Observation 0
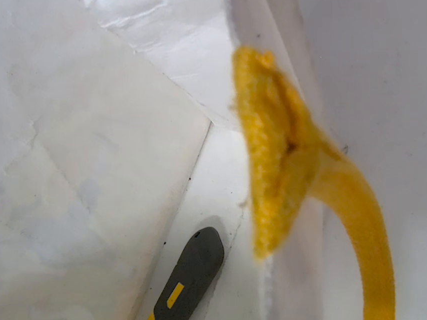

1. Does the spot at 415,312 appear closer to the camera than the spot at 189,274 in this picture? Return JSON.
{"result": true}
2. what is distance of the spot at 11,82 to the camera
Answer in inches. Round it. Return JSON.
{"result_in": 8}
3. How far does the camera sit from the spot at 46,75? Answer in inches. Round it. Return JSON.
{"result_in": 8}
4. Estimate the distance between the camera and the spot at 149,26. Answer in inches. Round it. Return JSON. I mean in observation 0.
{"result_in": 6}
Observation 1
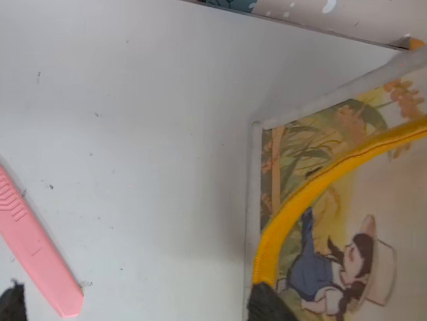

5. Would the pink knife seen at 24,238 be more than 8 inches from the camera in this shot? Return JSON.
{"result": true}
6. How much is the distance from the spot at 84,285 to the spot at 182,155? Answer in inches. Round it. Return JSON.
{"result_in": 6}
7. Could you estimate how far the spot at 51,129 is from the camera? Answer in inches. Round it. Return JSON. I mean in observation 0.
{"result_in": 9}
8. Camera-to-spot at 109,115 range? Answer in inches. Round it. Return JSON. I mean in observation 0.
{"result_in": 10}
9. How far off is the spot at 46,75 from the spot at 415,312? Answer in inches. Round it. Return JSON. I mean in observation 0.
{"result_in": 11}
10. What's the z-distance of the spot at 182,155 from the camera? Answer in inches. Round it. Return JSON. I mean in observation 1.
{"result_in": 15}
